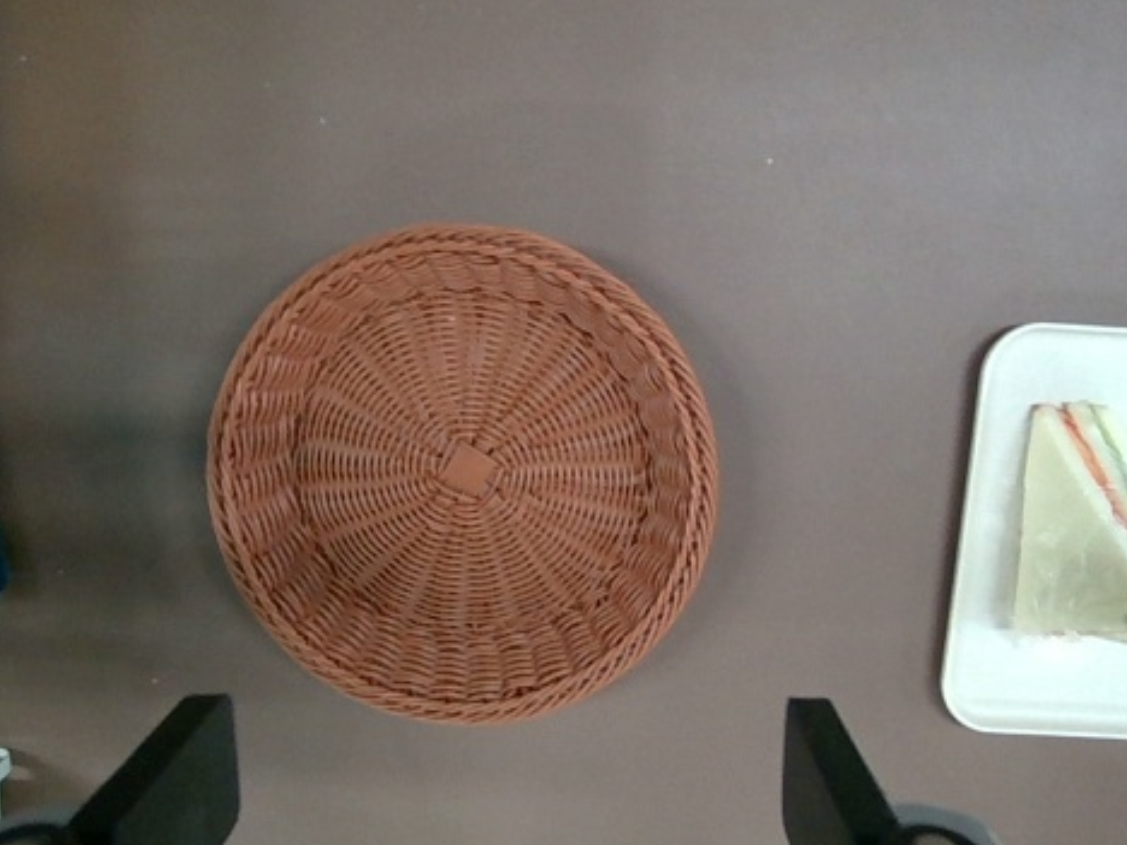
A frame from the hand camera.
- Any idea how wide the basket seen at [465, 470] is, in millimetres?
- ~292 mm
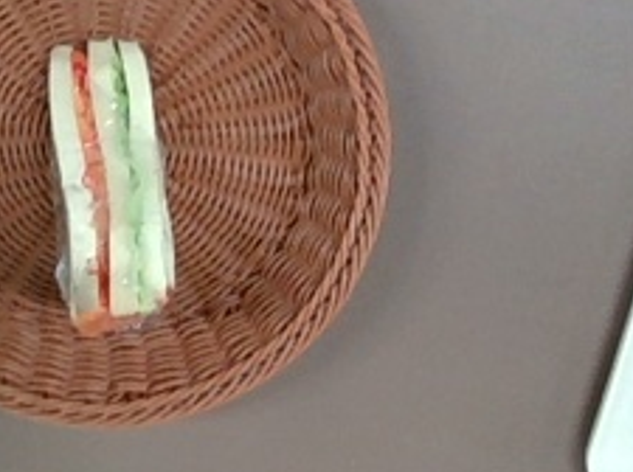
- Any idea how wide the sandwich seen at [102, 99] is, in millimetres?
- ~49 mm
